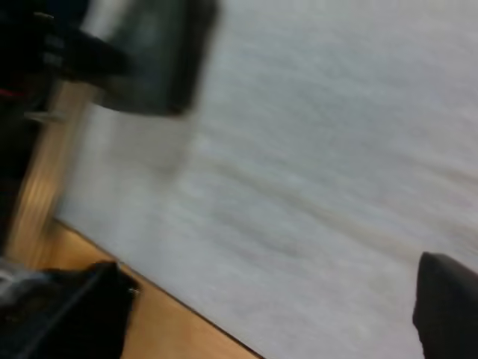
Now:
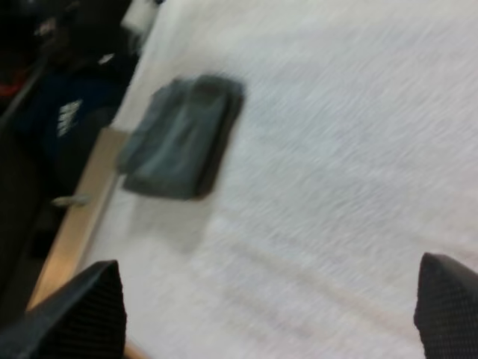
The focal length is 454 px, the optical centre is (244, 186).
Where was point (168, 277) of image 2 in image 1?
[152, 197]
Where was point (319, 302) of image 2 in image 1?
[308, 223]
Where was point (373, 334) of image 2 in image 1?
[361, 254]
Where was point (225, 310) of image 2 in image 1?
[212, 231]
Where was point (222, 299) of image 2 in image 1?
[208, 220]
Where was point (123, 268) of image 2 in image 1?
[104, 188]
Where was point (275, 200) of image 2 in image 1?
[262, 118]
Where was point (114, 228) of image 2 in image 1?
[91, 146]
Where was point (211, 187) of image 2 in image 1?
[192, 103]
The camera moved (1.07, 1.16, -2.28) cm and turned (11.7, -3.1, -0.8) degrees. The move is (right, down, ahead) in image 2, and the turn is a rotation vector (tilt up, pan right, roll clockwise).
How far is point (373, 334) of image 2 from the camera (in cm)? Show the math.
In image 1: (361, 254)
Lens distortion: small
Without the rotation = (361, 254) rotated by (-11.7, 3.1, 0.8) degrees = (393, 357)
Disparity in y = 357 − 334 = 23 px
Pixels from centre = 357 − 186 = 171 px
Depth = (focal length × move down − pixels from centre × move ahead) / disparity = (454 × 1.16 − 171 × (-2.28)) / 23 = (526.64 − (-389.88)) / 23 = 916.52 / 23 = 39.8 cm
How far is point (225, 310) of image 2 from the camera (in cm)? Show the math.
In image 1: (212, 231)
Lens distortion: small
Without the rotation = (212, 231) rotated by (-11.7, 3.1, 0.8) degrees = (235, 327)
Disparity in y = 327 − 310 = 17 px
Pixels from centre = 327 − 186 = 141 px
Depth = (focal length × move down − pixels from centre × move ahead) / disparity = (454 × 1.16 − 141 × (-2.28)) / 17 = (526.64 − (-321.48)) / 17 = 848.12 / 17 = 49.9 cm
